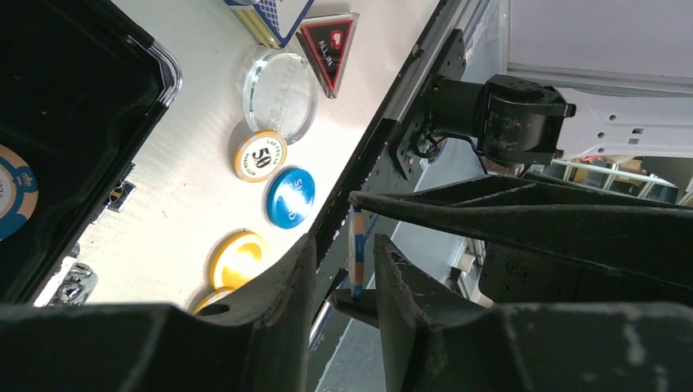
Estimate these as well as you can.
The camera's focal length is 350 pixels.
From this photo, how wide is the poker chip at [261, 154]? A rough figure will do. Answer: 39 millimetres
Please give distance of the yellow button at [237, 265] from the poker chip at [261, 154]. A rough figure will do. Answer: 83 millimetres
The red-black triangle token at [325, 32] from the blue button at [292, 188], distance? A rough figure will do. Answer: 118 millimetres
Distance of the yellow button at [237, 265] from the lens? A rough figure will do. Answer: 254 millimetres
